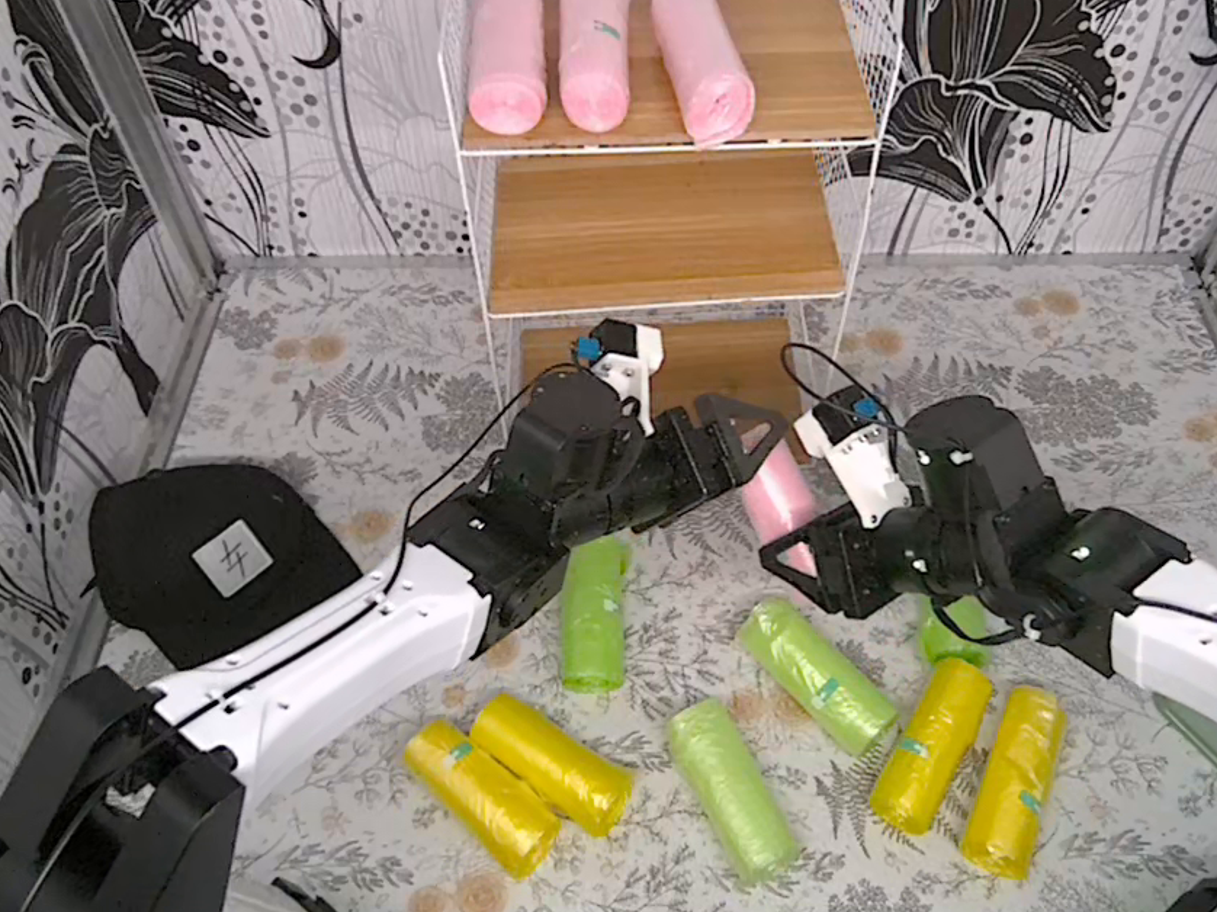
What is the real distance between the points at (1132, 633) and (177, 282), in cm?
107.6
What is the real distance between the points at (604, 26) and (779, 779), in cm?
60.2
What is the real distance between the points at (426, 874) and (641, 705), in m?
0.212
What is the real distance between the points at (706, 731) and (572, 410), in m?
0.364
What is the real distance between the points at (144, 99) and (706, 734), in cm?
82.9
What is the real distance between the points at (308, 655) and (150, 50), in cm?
78.9
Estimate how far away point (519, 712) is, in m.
0.877
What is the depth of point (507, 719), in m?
0.871
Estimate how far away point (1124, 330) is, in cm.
117.5
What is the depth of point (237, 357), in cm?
115.0
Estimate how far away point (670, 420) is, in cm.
71.0
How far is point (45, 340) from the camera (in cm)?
96.2
